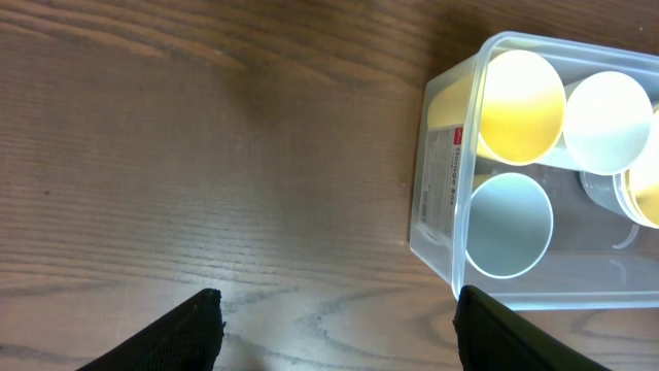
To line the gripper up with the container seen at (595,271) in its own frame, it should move 27.8 cm to the right and 16.0 cm down.
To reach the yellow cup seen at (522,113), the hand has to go right.
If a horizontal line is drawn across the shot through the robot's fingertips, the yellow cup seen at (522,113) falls above it.
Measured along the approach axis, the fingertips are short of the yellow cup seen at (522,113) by 17.5 cm.
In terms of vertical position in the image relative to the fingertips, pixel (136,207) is further up.
